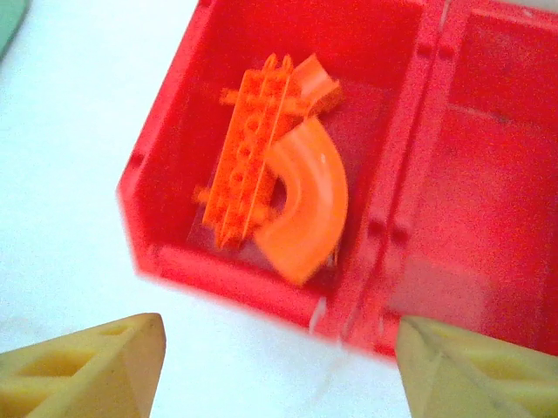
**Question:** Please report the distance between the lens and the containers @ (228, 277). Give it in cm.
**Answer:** 17.8 cm

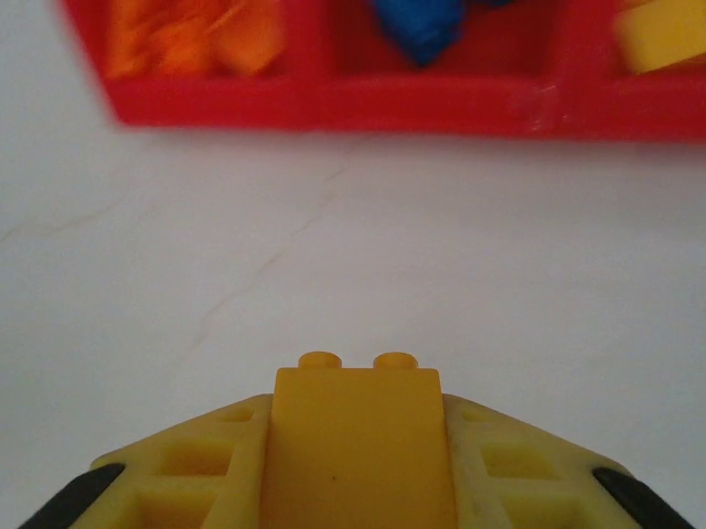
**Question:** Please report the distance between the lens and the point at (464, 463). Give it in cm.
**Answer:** 6.7 cm

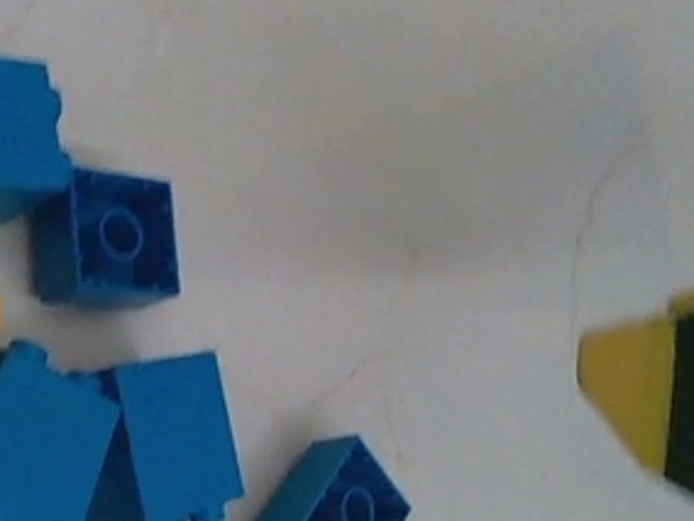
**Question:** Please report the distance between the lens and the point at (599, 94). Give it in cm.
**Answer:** 50.3 cm

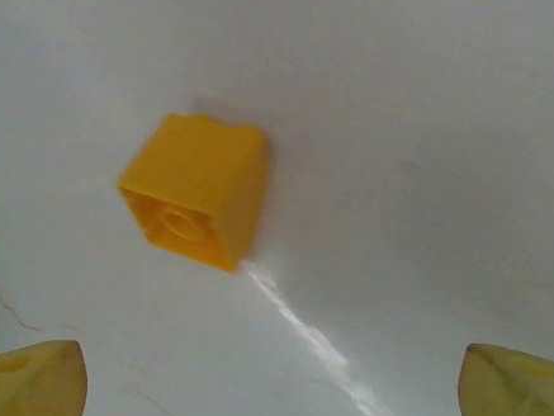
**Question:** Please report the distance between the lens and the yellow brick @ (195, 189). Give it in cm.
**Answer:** 13.1 cm

